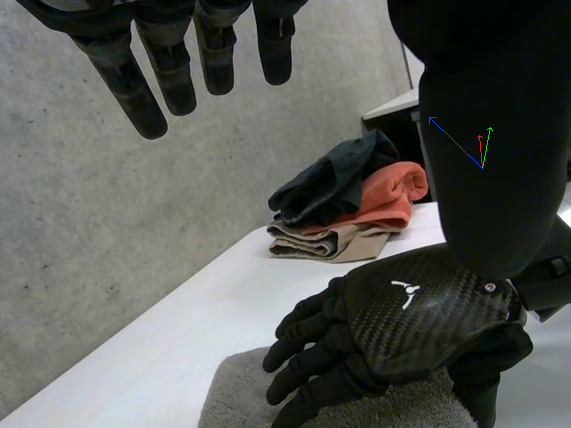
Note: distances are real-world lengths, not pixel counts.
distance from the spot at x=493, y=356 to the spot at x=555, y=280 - 5.3 cm
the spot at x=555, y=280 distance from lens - 18.7 cm
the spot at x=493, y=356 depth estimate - 19.1 cm
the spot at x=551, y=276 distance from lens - 18.9 cm
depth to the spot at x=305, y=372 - 22.5 cm
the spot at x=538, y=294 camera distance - 19.2 cm
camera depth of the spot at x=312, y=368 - 22.2 cm
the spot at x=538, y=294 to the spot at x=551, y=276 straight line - 1.2 cm
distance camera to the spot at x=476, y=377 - 20.0 cm
